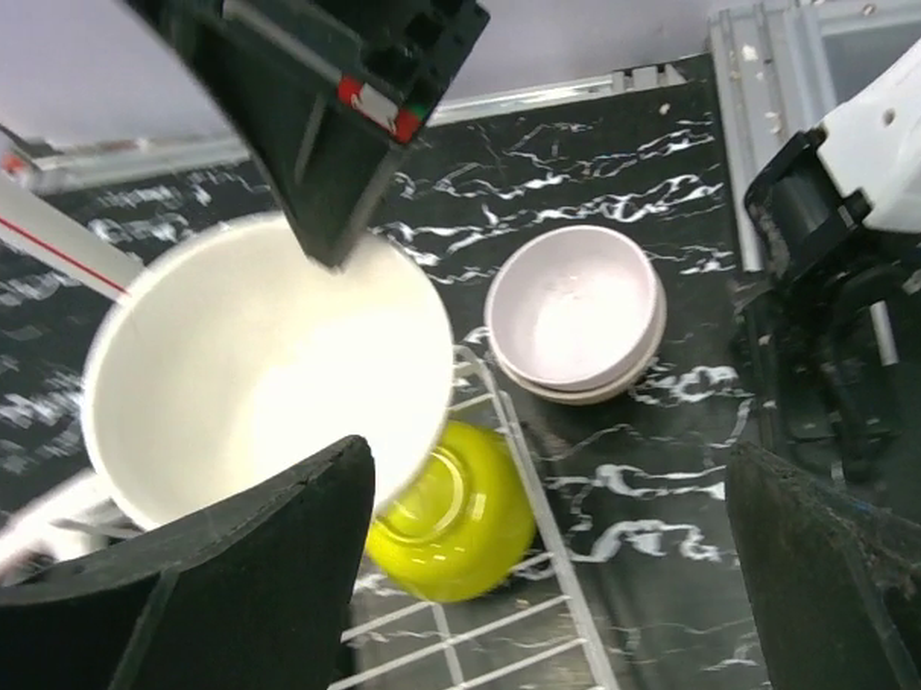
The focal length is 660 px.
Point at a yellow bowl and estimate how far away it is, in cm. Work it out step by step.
Position in the image: (450, 535)
Edge pixels: (408, 592), (509, 457)
Span in the image = √((509 − 408)² + (592 − 457)²) = 169 px
True span ≈ 9.5 cm
Depth = focal length × true span ÷ span in the image = 660 × 9.5 ÷ 169 = 37.1 cm
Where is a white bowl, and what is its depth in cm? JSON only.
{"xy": [576, 292], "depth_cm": 46.3}
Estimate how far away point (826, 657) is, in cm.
9.4
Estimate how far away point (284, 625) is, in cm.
9.9
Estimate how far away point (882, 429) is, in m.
0.42
